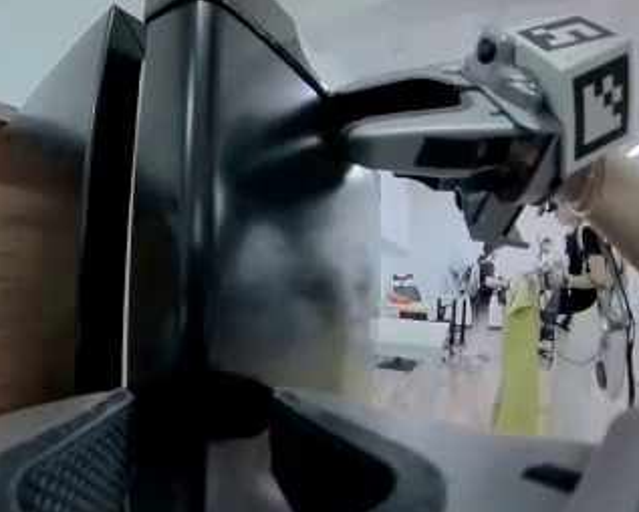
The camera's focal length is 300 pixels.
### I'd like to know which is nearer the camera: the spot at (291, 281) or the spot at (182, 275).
The spot at (182, 275).

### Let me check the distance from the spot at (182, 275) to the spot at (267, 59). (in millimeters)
100 mm.

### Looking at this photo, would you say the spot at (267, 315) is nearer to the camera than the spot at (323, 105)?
Yes.

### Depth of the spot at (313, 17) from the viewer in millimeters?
1186 mm.

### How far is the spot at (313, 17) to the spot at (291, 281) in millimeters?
1502 mm.

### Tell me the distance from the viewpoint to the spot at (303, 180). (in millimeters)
139 mm.

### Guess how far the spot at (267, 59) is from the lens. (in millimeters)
118 mm.

